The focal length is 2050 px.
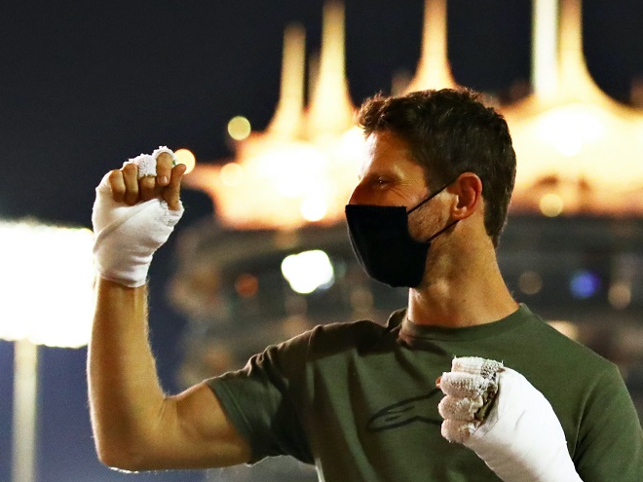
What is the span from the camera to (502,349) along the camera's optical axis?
4.57 meters

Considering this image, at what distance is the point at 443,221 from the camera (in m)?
4.66

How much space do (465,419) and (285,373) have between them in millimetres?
727

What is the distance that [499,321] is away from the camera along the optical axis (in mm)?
4616

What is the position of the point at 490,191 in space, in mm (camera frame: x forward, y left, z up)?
(4710, -389, 115)

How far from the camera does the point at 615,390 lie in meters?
4.55

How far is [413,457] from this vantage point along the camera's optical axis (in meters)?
4.46

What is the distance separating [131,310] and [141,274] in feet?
0.28

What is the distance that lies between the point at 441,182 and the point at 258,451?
76 cm

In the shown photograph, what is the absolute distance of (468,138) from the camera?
184 inches

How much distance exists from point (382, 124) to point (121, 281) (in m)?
0.70

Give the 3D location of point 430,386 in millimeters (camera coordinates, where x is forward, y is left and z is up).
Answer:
(4522, -240, -321)

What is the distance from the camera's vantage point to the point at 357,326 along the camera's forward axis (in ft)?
15.6

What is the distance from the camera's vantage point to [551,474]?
4.16 metres

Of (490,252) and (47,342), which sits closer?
(490,252)

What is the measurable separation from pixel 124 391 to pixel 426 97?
3.13ft

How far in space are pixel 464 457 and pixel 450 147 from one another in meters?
0.72

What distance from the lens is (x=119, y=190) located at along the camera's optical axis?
4.67m

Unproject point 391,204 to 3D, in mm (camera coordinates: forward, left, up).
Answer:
(4652, -158, 82)

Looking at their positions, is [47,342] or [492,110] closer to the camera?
[492,110]
